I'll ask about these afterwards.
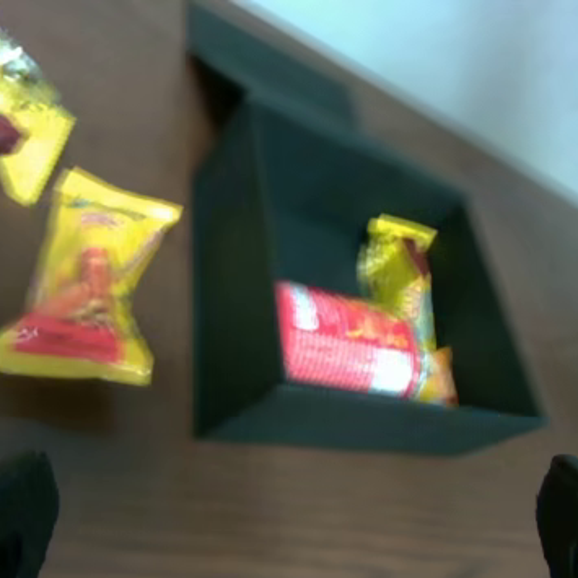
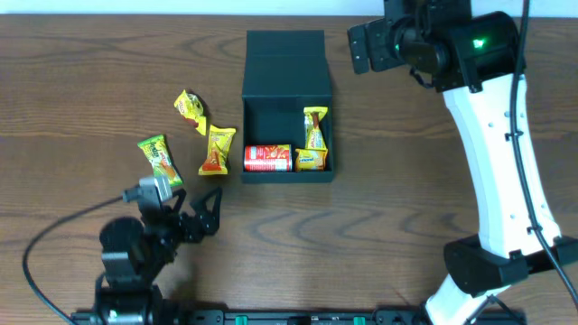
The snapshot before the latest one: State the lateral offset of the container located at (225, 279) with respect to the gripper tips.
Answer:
Left 0.035 meters.
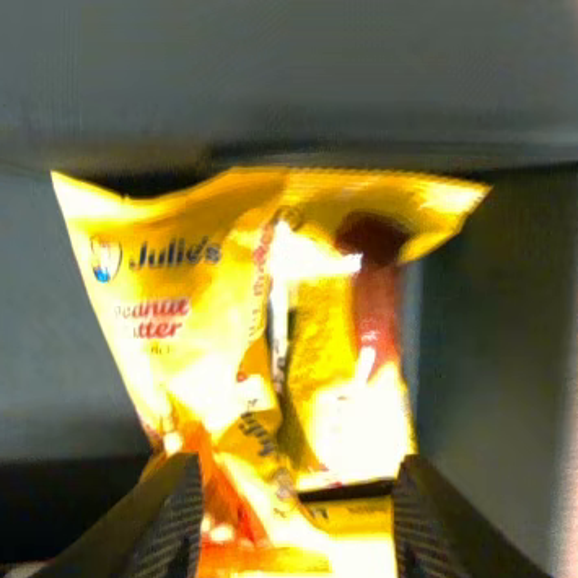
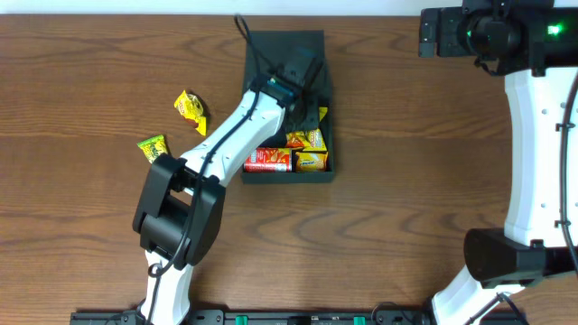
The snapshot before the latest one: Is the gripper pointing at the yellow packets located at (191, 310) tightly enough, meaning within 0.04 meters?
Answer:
Yes.
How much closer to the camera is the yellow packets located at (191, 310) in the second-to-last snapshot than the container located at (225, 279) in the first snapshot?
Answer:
0.150 meters.
